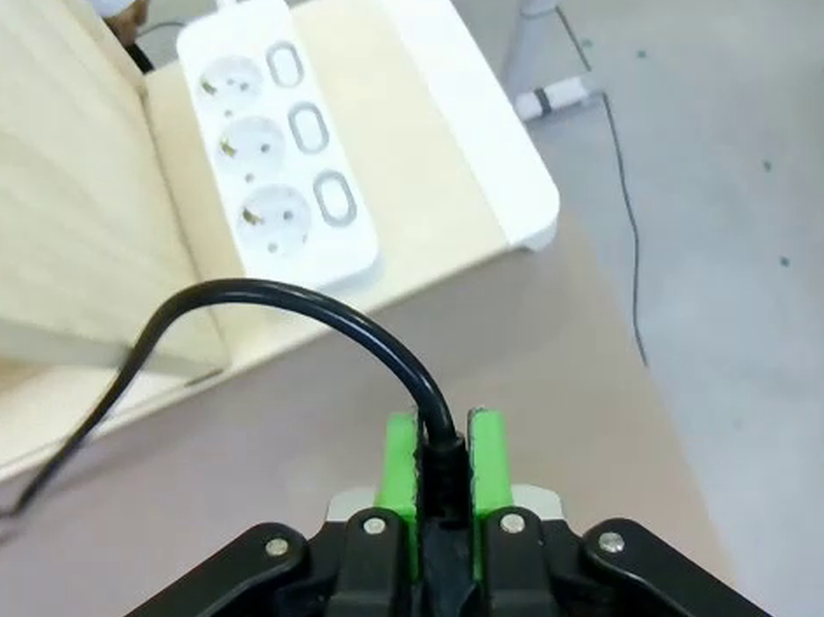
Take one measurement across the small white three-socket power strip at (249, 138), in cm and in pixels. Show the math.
Actual size ≈ 7.0 cm
Edge pixels: (205, 153), (330, 111)
Size in the image = √((330 - 205)² + (153 - 111)²) = 132 px
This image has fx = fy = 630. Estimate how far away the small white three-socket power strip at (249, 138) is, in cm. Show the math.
Distance from the camera = focal length × actual size / size in the image = 630 × 7.0 / 132 = 33.4 cm
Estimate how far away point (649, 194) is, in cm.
139.5
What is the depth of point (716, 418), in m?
1.296
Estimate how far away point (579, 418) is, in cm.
38.7
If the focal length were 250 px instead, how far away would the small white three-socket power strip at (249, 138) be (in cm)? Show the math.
Distance from the camera = focal length × actual size / size in the image = 250 × 7.0 / 132 = 13.3 cm
